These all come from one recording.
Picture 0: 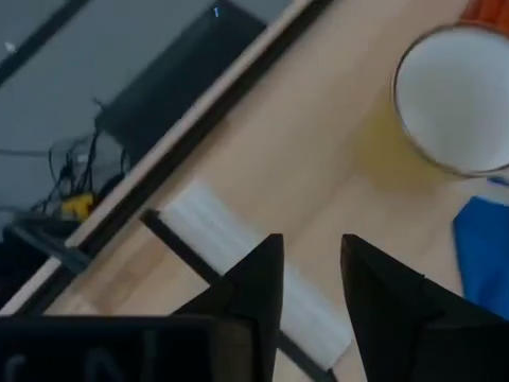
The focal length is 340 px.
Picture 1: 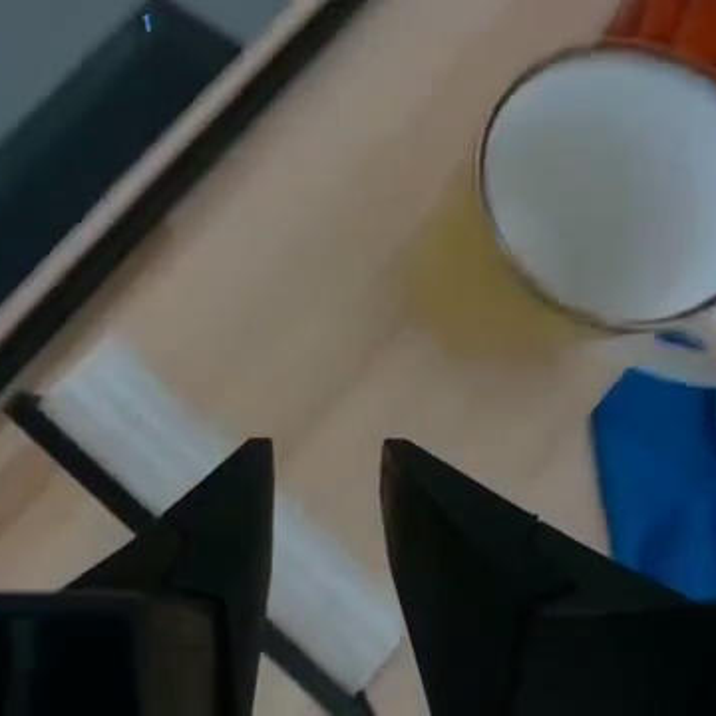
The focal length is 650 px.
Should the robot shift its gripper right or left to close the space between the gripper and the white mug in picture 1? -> right
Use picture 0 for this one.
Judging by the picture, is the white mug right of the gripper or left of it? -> right
